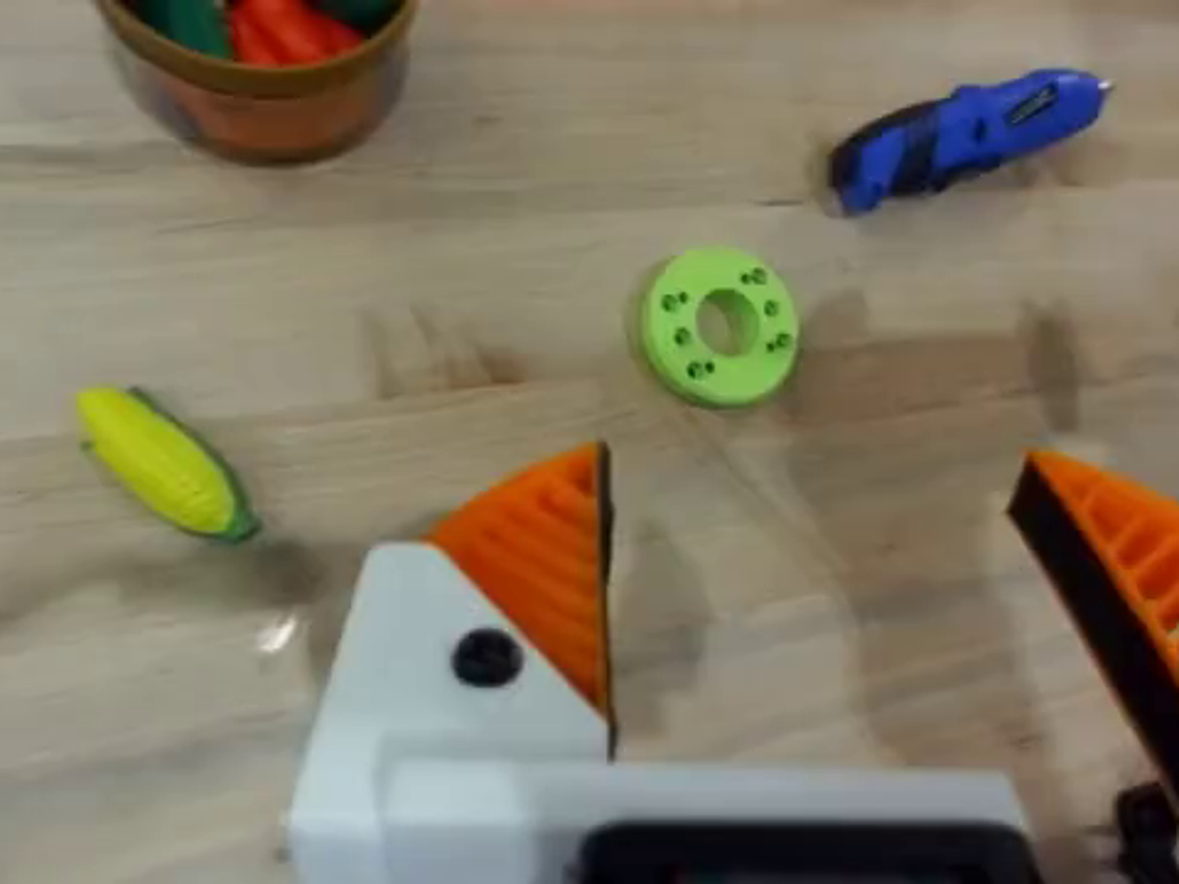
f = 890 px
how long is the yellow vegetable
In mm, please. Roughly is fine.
95 mm
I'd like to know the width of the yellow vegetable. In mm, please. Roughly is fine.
37 mm
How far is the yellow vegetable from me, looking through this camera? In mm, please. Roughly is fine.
380 mm
